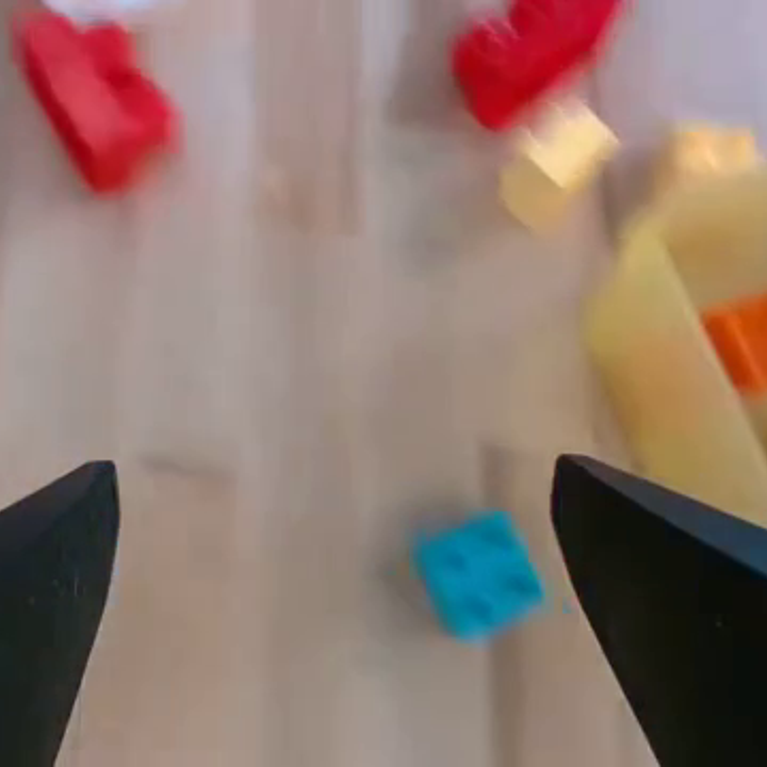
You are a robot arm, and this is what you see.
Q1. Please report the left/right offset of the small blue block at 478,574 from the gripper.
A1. Probably 5.0cm to the right.

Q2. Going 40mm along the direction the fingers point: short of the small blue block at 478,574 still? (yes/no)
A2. yes

